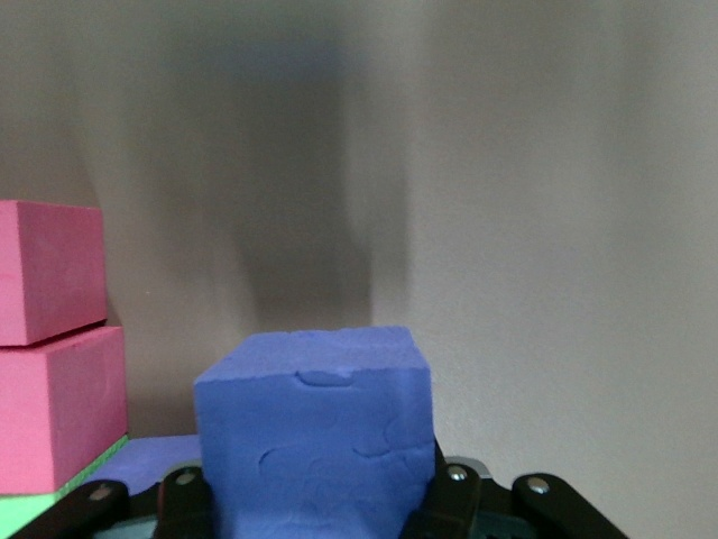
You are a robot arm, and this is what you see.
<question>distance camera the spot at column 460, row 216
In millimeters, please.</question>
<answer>237</answer>
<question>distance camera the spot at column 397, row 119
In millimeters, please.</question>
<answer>233</answer>
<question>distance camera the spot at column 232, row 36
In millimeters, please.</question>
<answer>229</answer>
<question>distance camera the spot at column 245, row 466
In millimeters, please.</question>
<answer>104</answer>
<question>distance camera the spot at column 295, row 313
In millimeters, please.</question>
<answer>238</answer>
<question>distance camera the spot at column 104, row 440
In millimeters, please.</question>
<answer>216</answer>
